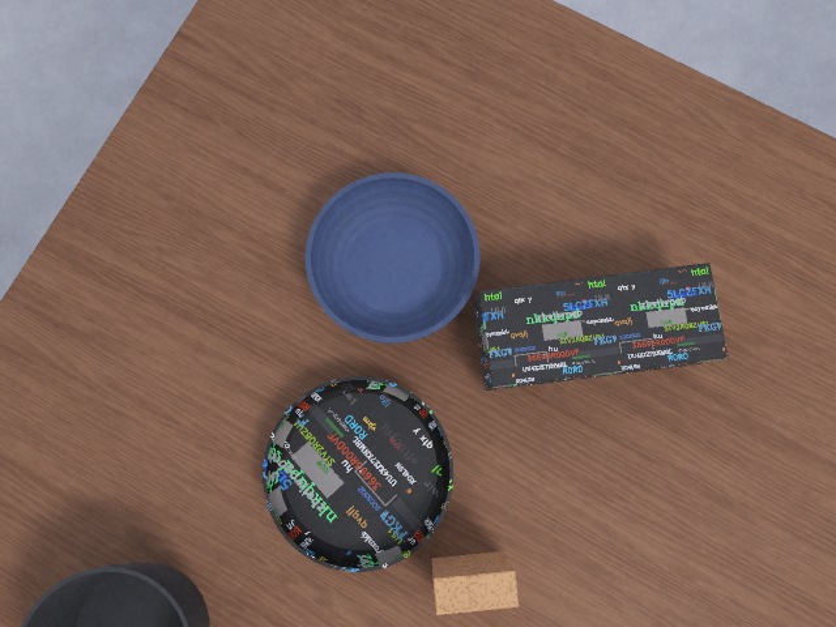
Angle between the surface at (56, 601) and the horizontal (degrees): 83°
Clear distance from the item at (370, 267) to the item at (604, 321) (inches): 0.2 in
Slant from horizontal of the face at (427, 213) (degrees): 37°
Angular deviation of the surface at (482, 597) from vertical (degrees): 90°
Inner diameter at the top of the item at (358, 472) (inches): 5.3 in
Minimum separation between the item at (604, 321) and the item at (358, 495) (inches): 1.7 in
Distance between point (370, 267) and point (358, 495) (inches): 7.0 in
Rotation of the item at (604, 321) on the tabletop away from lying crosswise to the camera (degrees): 7°
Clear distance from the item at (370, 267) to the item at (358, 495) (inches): 1.0 in
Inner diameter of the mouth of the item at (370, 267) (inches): 4.9 in
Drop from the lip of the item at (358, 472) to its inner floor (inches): 0.9 in
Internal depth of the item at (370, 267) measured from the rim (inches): 1.3 in
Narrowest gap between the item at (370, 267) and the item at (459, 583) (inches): 6.3 in
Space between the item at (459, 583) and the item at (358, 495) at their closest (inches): 0.6 in
